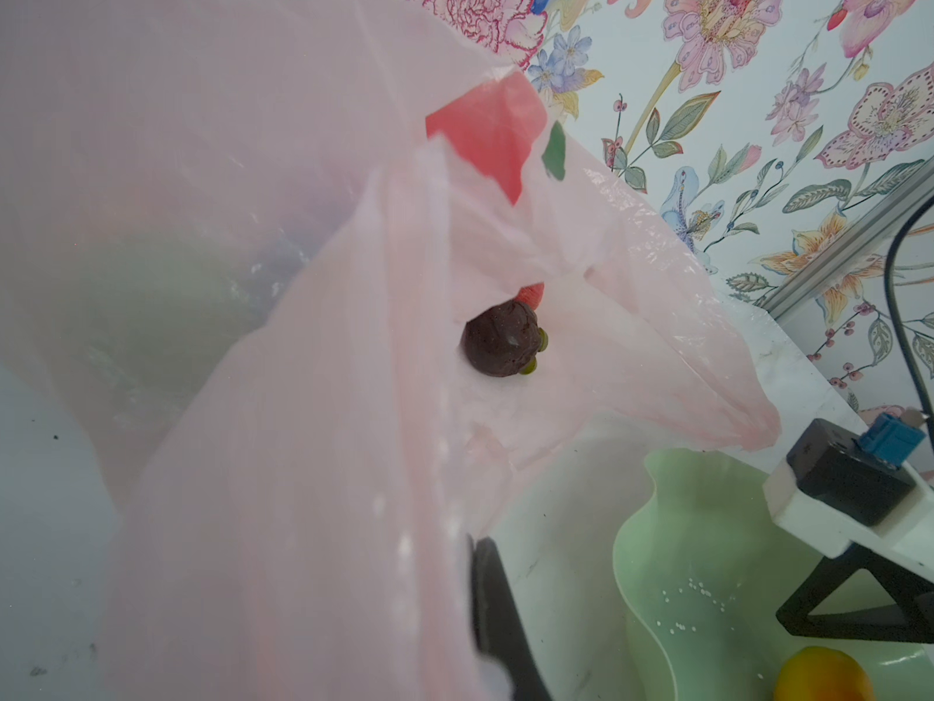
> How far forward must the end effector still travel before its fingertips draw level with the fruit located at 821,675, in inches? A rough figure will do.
roughly 2 inches
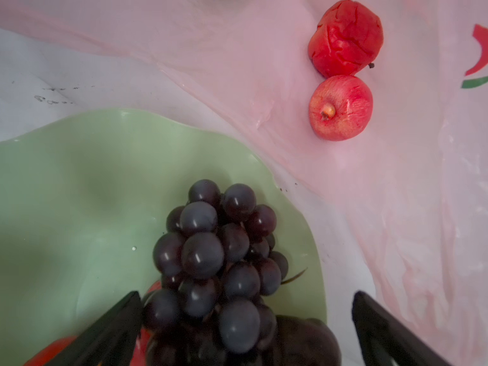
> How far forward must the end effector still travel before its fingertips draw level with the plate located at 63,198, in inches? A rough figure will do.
roughly 2 inches
